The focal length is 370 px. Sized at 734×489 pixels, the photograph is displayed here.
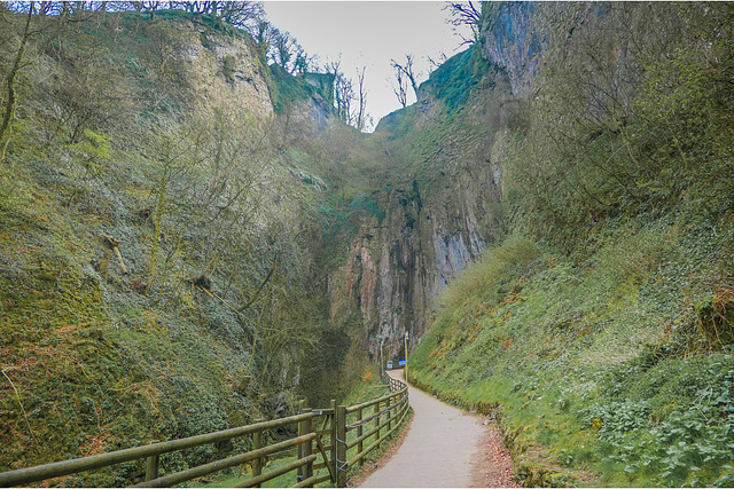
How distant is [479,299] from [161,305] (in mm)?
16843

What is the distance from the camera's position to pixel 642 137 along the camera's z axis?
13164mm

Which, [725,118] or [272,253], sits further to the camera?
[272,253]

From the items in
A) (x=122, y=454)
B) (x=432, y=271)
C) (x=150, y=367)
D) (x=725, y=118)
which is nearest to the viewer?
(x=122, y=454)

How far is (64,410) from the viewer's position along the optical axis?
30.7 feet

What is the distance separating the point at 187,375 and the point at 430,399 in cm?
1141

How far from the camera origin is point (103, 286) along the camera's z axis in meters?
13.3

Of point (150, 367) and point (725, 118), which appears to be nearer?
point (725, 118)

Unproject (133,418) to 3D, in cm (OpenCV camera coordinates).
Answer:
(-666, 497, 1048)

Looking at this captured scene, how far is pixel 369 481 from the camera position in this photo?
6.14m

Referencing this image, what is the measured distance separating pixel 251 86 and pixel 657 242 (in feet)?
120

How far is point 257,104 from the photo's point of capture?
3653cm

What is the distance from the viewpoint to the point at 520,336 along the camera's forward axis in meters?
14.1

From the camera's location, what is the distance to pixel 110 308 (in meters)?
13.0

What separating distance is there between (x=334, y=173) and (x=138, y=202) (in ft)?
100.0

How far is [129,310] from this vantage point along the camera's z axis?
1366cm

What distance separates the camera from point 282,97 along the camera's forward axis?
45.5m

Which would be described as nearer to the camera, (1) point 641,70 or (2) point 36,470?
(2) point 36,470

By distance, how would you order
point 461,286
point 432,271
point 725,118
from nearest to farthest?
1. point 725,118
2. point 461,286
3. point 432,271

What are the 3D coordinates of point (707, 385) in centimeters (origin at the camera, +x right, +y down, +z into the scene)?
(428, 178, 462)

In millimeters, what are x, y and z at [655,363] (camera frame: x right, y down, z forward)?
(4777, 1975, 6082)

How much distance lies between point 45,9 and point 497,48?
109ft

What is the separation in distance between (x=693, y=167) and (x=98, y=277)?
19322mm
